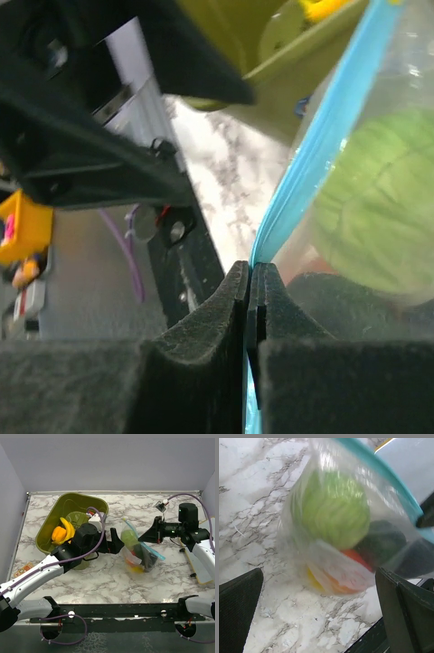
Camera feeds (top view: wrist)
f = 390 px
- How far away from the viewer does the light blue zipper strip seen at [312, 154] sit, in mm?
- I'd say 132 millimeters.
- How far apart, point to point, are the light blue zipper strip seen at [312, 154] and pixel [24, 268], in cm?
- The distance is about 91.7 centimeters.
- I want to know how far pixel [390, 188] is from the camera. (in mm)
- The depth is 165 millimeters.
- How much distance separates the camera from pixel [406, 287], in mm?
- 176 millimeters, roughly.
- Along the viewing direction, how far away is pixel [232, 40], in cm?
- Depth: 51.0 centimeters.
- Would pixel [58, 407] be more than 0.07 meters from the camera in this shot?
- no
